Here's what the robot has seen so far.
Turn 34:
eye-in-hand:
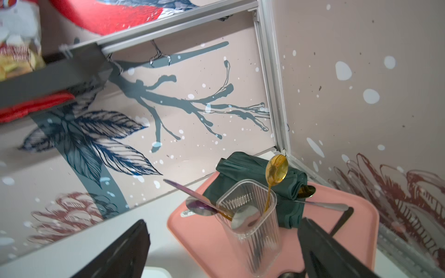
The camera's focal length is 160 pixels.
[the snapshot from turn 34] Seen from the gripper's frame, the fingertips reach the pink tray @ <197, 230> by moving 60 millimetres left, 253 millimetres down and 170 millimetres forward.
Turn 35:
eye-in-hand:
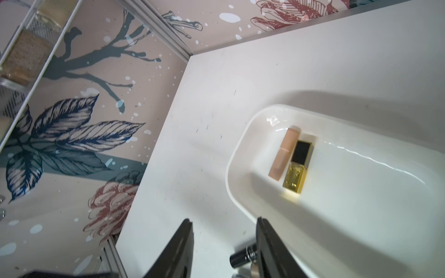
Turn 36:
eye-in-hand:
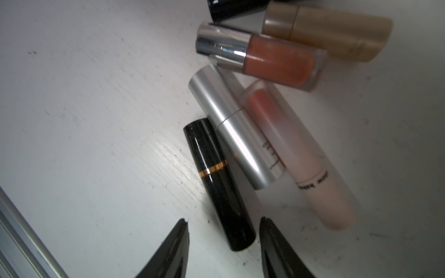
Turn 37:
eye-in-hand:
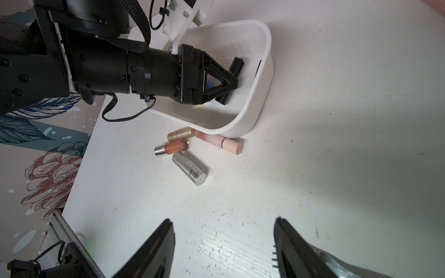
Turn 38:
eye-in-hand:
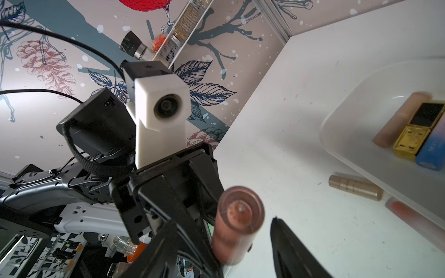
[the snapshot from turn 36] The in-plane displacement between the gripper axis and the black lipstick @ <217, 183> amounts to 4 millimetres left and 20 millimetres up.
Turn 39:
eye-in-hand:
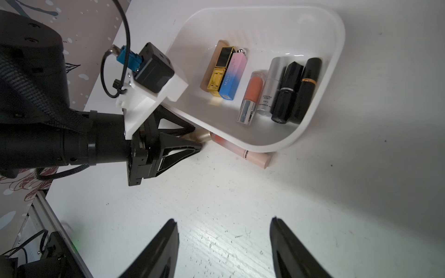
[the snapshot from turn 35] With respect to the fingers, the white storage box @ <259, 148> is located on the right.
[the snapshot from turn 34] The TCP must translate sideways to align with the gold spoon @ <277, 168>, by 87 millimetres right.
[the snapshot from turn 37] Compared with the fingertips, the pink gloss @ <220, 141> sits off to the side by 5 millimetres left.
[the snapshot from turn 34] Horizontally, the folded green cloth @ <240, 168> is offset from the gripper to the right.
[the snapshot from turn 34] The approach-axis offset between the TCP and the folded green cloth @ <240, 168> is 317 millimetres.
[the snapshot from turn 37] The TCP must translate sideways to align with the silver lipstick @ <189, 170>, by 56 millimetres left.
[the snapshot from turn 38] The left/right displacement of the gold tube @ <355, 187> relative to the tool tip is 201 millimetres right.
